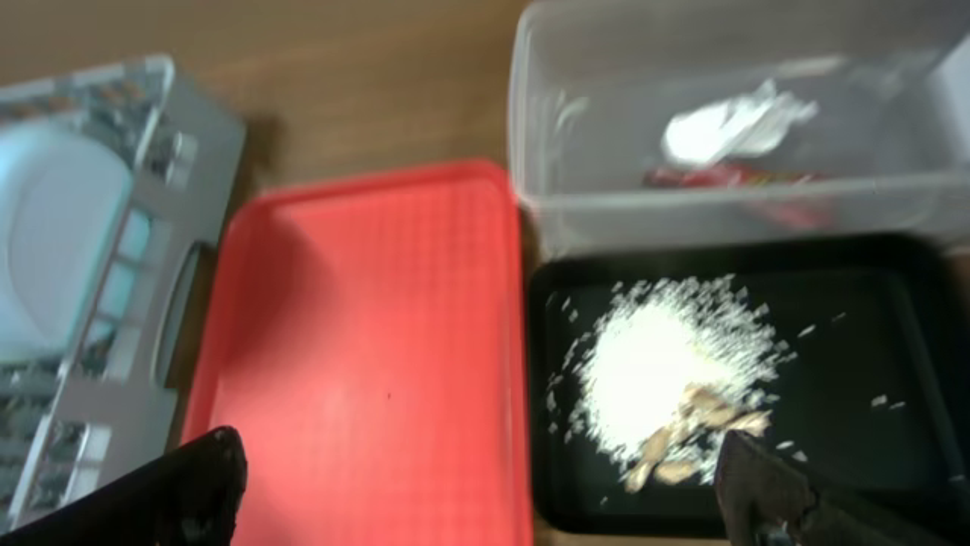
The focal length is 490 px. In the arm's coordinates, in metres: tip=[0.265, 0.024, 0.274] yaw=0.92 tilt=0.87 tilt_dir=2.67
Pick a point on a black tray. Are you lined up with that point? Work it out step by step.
Black tray: at (890, 351)
Going straight down, the gripper lands at: (564, 484)
Error right in the picture ≈ 0.221 m
Error up in the picture ≈ 0.081 m
Picture right, in the arm's axes = (cos(yaw), sin(yaw)) = (cos(0.92), sin(0.92)) = (0.606, 0.796)
Picture up, in the arm's axes = (-sin(yaw), cos(yaw)) = (-0.796, 0.606)
Move = error right × picture right + error up × picture up = 0.221 × (0.606, 0.796) + 0.081 × (-0.796, 0.606) = (0.069, 0.225) m
Target = tip + move = (0.265, 0.024) + (0.069, 0.225) = (0.334, 0.249) m
Distance to move = √(0.069² + 0.225²) = 0.235 m
Lined up (within 0.02 m)? 0.235 ≥ 0.02, so no
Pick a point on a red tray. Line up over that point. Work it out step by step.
Red tray: at (358, 373)
Going straight down, the gripper lands at: (564, 484)
Error right in the picture ≈ -0.167 m
Error up in the picture ≈ 0.087 m
Picture right, in the arm's axes = (cos(yaw), sin(yaw)) = (cos(0.92), sin(0.92)) = (0.606, 0.796)
Picture up, in the arm's axes = (-sin(yaw), cos(yaw)) = (-0.796, 0.606)
Move = error right × picture right + error up × picture up = -0.167 × (0.606, 0.796) + 0.087 × (-0.796, 0.606) = (-0.170, -0.080) m
Target = tip + move = (0.265, 0.024) + (-0.170, -0.080) = (0.095, -0.056) m
Distance to move = √((-0.170)² + (-0.080)²) = 0.188 m
Lined up before moving (within 0.02 m)? 0.188 ≥ 0.02, so no
